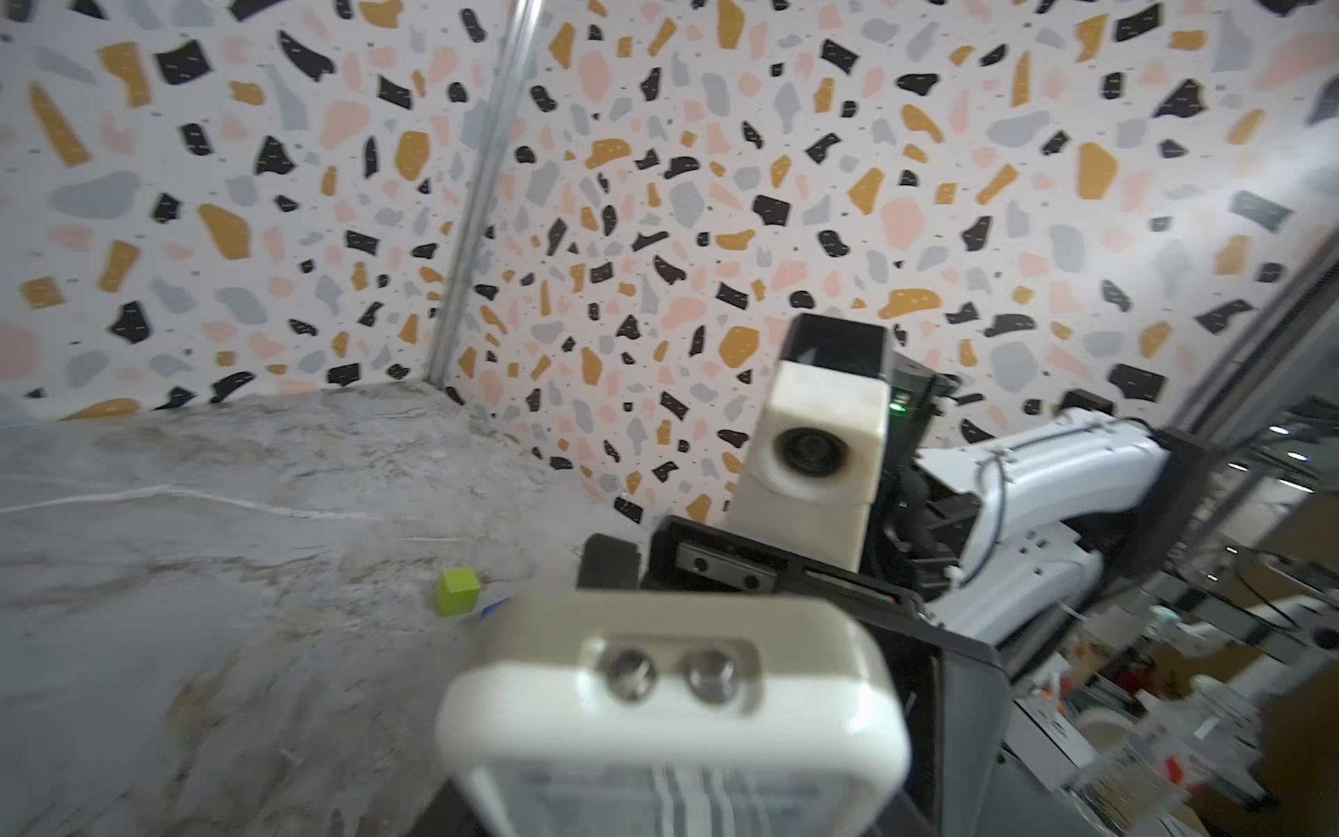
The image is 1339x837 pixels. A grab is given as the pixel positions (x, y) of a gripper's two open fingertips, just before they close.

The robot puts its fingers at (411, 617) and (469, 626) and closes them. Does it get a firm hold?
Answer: No

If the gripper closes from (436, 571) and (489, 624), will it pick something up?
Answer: Yes

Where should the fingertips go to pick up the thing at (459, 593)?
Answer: [[425, 601], [482, 596]]

